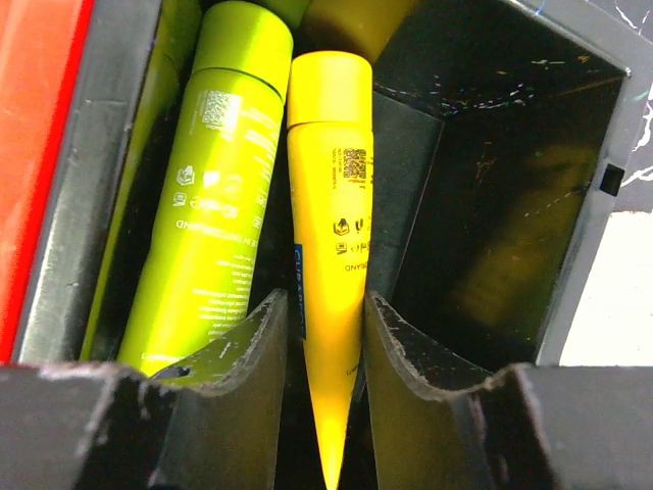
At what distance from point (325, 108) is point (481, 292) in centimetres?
7.3

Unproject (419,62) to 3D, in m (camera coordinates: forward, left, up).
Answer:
(0.123, -0.028, 0.058)

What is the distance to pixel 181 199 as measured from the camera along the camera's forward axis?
4.14 inches

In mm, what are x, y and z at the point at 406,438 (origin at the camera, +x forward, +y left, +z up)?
(61, -12, -29)

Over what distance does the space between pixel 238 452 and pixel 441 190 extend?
0.124 m

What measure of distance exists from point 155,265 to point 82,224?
0.043 m

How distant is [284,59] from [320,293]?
0.229ft

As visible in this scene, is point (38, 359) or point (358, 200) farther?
point (358, 200)

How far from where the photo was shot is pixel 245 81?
4.19 inches

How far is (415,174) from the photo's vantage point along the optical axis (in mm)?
166

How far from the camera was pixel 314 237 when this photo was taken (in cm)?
12.3

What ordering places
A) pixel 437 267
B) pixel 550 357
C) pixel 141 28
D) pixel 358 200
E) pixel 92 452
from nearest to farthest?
pixel 92 452
pixel 141 28
pixel 550 357
pixel 358 200
pixel 437 267

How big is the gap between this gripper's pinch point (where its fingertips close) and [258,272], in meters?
0.028

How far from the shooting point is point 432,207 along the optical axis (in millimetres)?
160

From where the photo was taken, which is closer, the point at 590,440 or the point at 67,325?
the point at 590,440

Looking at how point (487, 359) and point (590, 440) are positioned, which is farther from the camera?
point (487, 359)

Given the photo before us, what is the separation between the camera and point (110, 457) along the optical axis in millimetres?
33

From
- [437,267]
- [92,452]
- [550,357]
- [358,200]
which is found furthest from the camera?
[437,267]

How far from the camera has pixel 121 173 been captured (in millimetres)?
66

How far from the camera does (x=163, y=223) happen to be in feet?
0.351

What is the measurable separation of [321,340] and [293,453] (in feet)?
0.217

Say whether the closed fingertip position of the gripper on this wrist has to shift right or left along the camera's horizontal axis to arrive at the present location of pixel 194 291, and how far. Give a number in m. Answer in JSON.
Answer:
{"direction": "left", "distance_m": 0.034}

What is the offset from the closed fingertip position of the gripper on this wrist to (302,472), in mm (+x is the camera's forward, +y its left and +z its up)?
(6, 9, -68)

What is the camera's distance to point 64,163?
63 millimetres

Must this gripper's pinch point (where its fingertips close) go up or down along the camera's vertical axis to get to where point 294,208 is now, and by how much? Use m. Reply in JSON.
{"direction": "up", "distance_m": 0.032}

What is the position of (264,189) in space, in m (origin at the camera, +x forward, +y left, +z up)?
(0.114, 0.019, 0.017)

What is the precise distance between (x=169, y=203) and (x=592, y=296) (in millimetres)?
206
